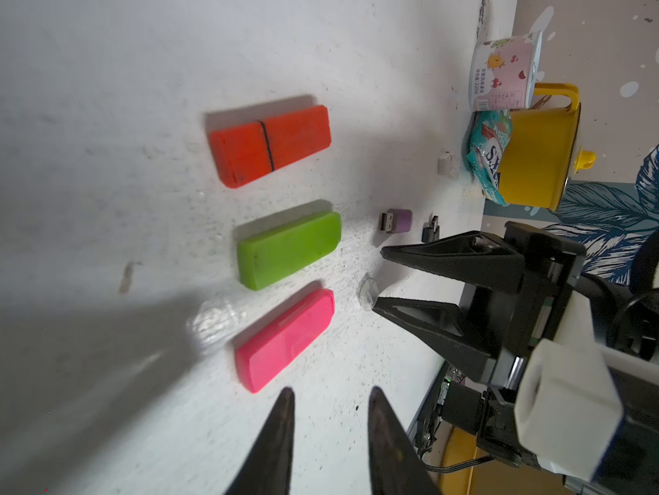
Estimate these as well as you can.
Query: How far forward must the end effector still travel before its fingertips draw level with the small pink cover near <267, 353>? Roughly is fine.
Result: Something like 2 centimeters.
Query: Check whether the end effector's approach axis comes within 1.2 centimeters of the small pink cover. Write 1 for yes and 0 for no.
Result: 0
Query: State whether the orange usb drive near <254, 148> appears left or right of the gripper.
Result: left
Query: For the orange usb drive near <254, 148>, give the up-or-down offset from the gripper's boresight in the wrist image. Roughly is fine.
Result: 7 centimeters up in the tool frame.
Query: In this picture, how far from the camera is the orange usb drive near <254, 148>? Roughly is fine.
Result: It's 9 centimeters away.
